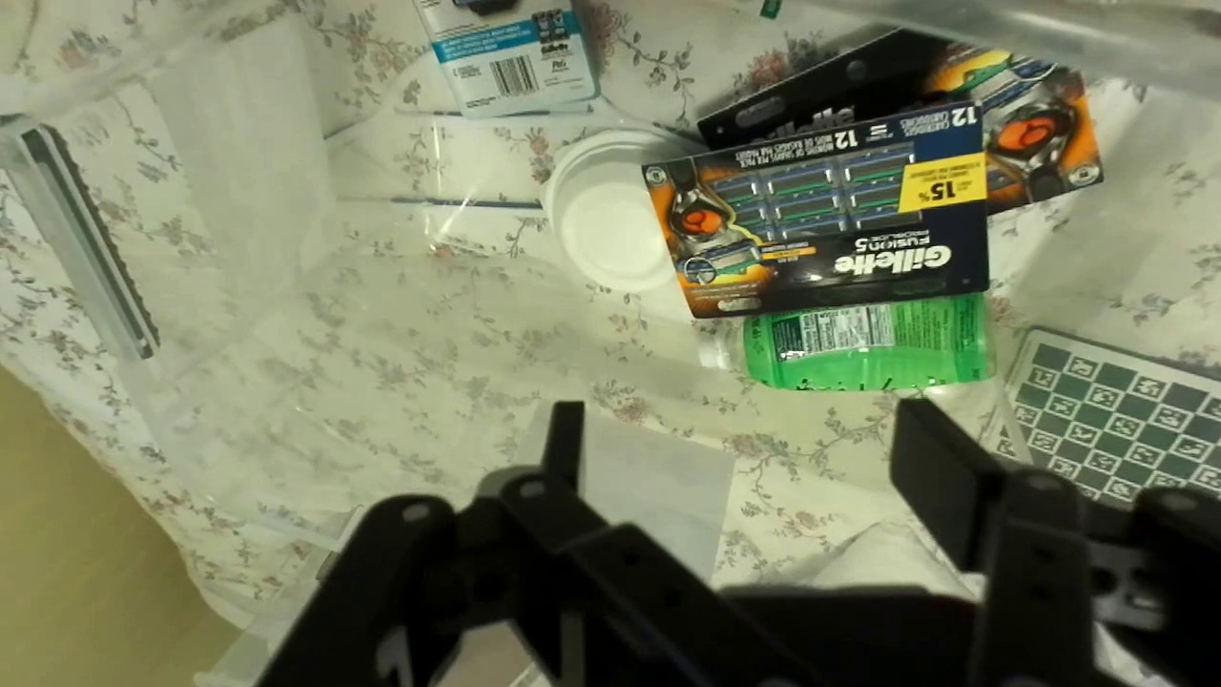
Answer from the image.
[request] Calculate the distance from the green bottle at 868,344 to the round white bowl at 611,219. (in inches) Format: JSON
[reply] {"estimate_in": 7.8}
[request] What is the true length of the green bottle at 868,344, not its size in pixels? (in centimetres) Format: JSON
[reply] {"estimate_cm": 22.0}
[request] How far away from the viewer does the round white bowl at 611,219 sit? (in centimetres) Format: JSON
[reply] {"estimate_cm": 50.2}
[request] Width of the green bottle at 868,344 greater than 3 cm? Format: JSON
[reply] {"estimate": true}
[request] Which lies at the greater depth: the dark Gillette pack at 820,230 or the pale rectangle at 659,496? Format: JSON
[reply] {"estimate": "pale rectangle"}
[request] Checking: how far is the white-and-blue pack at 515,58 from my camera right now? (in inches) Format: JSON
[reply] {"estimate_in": 17.2}
